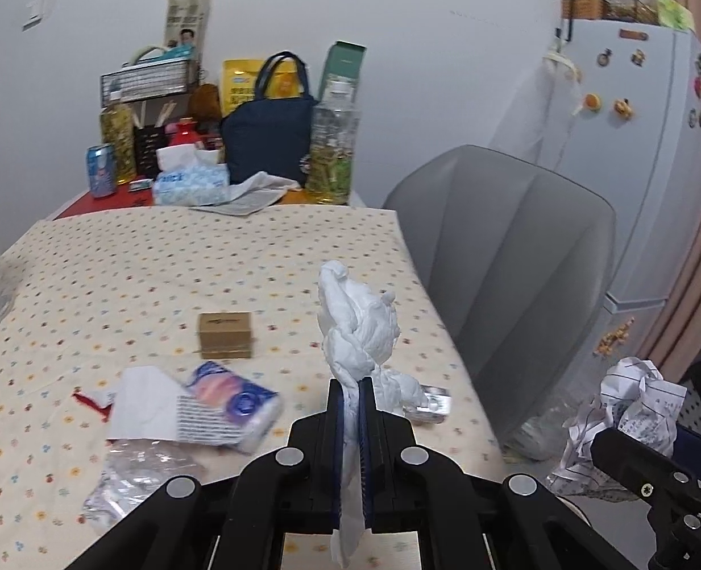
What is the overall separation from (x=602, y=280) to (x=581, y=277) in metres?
0.034

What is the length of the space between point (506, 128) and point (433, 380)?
3.473ft

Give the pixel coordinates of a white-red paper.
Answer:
(143, 403)

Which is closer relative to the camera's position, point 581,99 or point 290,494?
point 290,494

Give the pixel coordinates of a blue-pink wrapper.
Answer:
(228, 409)

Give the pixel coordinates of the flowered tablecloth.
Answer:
(120, 278)

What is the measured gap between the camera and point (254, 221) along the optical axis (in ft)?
1.752

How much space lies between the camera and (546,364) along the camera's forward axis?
469 millimetres

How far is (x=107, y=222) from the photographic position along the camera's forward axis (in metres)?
0.490

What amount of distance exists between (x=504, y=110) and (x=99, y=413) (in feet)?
4.187

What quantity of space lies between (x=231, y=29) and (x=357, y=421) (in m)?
1.046

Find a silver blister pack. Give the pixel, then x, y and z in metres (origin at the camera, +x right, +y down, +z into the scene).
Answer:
[433,406], at (0.059, 0.086, 0.234)

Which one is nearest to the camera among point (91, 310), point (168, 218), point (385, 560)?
point (385, 560)

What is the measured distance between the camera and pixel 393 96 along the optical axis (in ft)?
3.077

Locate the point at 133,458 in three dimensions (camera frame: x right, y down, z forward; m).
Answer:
(-0.148, 0.116, 0.182)

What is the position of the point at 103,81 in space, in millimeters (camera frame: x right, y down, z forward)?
(-637, -539, 622)

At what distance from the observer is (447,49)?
87.3 cm

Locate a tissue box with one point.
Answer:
[191,184]

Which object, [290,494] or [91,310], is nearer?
[290,494]

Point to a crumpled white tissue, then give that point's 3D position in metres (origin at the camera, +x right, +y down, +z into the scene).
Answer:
(359, 329), at (0.003, 0.017, 0.129)

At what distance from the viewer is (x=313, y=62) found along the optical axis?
0.844 meters

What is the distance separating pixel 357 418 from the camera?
0.359 ft

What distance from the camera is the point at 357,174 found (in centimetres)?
105.7
